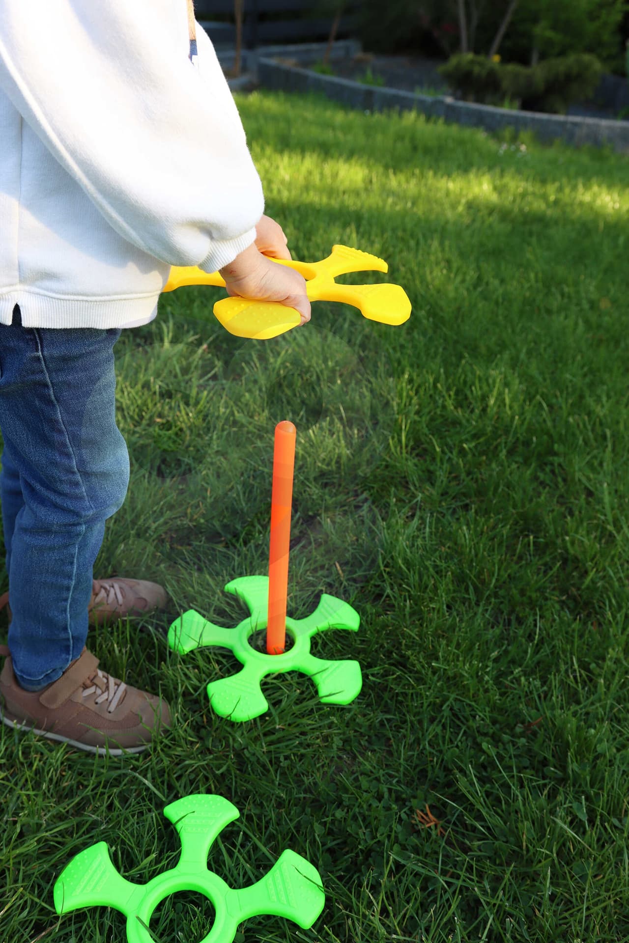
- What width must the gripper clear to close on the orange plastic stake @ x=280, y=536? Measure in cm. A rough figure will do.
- roughly 2 centimetres
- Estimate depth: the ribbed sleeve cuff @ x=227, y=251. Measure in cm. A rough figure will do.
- roughly 95 centimetres
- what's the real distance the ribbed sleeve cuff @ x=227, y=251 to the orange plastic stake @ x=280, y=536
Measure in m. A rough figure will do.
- roughly 0.34 metres
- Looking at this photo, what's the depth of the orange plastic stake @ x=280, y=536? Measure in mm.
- roughly 1177 millimetres
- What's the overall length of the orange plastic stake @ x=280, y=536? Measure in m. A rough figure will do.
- roughly 0.24 metres
